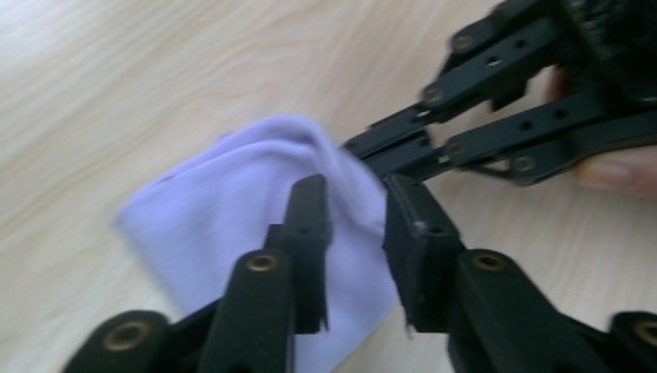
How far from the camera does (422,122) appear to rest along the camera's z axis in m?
0.14

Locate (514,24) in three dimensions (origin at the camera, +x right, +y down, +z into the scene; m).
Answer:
(0.071, -0.062, 0.139)

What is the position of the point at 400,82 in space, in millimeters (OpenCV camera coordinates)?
(40, -58, 204)

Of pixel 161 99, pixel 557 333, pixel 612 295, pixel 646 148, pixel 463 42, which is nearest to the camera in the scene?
pixel 557 333

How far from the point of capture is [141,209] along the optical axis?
0.467 ft

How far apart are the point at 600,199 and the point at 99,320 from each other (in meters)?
0.26

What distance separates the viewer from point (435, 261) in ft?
0.24

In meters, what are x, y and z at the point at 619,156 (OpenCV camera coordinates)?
(0.091, -0.009, 0.114)

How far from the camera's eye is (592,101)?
4.67 inches

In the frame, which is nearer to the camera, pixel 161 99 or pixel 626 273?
pixel 161 99

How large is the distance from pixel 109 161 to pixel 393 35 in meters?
0.17

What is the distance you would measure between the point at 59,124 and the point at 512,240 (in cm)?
21.9

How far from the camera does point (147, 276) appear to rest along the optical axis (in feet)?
0.46

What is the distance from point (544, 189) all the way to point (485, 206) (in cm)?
4.1

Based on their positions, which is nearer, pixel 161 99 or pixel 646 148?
pixel 646 148

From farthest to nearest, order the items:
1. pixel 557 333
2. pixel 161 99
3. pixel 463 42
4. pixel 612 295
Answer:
pixel 612 295 → pixel 161 99 → pixel 463 42 → pixel 557 333

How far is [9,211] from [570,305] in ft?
0.83

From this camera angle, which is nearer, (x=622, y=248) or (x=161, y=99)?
(x=161, y=99)

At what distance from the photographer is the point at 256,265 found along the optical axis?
6.9 centimetres

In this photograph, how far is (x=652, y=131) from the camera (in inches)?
4.27

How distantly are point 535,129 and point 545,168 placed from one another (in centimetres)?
1.3

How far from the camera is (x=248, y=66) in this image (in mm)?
185

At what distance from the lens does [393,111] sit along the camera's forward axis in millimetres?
196
